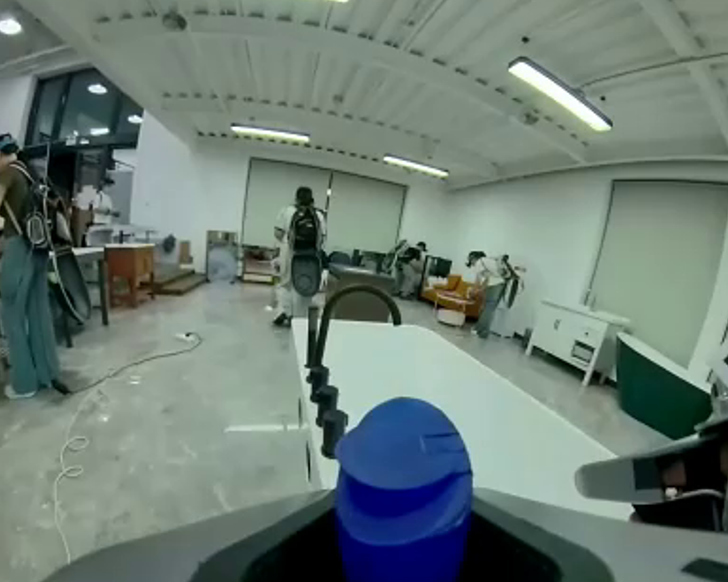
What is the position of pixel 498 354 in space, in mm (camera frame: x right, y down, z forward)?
(1647, 740, 3193)

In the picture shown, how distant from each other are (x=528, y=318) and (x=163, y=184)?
268.38 inches

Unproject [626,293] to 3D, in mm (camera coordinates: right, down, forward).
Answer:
(3118, -121, 2637)

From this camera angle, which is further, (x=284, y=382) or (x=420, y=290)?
(x=420, y=290)

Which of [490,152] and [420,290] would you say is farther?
[420,290]

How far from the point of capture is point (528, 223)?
14.001 feet

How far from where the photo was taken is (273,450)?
1.179 meters

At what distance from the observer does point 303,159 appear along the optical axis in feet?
17.329

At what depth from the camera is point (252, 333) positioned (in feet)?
9.197

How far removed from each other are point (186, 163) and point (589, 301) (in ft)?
22.620

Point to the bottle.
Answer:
(403, 518)

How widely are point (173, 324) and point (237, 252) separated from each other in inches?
115.56

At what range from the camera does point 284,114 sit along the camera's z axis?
4.274m

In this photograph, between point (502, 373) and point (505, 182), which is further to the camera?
point (505, 182)

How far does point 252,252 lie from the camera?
5.435 m

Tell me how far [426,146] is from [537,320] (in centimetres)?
341.7

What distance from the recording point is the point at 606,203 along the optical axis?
3021 mm

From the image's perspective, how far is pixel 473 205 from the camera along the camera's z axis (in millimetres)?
5688
